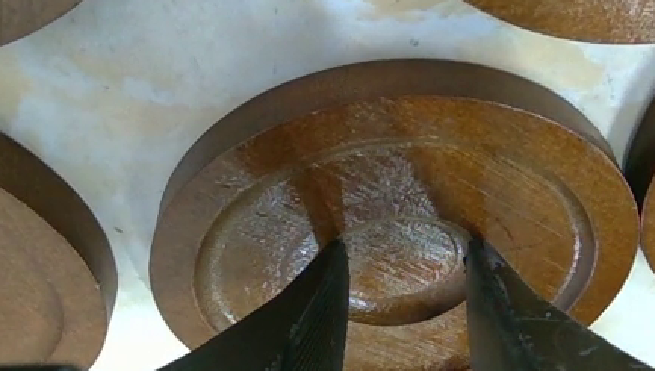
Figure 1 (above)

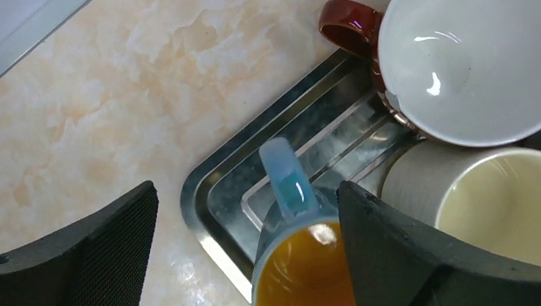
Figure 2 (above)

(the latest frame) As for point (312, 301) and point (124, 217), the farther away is point (312, 301).
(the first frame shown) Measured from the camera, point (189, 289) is 0.151 metres away.
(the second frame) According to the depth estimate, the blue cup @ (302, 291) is 0.219 metres from the camera.
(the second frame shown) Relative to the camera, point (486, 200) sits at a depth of 0.295 metres.
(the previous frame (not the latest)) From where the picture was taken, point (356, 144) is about 0.124 metres away.
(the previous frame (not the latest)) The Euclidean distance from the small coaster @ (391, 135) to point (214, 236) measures 0.045 metres.
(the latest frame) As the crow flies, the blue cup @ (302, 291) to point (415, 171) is 0.108 metres.
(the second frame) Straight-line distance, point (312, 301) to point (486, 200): 0.166 metres.
